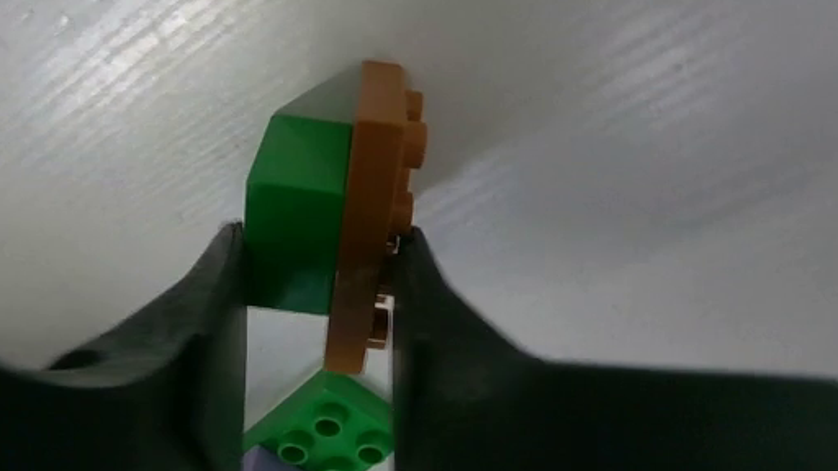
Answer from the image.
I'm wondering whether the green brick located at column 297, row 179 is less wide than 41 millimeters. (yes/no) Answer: yes
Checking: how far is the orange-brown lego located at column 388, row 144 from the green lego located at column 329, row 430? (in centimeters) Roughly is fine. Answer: 11
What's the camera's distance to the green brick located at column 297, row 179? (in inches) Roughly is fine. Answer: 5
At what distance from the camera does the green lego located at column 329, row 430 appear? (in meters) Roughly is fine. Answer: 0.18
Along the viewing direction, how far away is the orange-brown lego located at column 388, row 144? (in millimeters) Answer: 117
